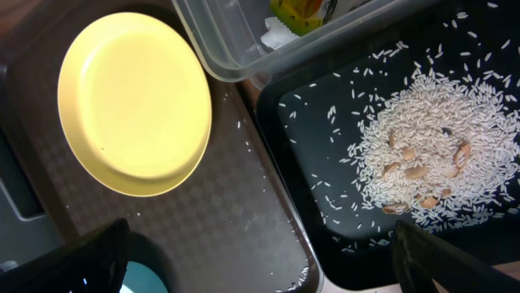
Prompt: Going by the photo, to move the yellow plate at column 134, row 101 to where the black tray at column 360, row 271 is, would you go right or left?
Response: Right.

Prompt: If someone slid the yellow plate at column 134, row 101 over to the black tray at column 360, row 271, would it travel up or down in the frame?
Response: Down.

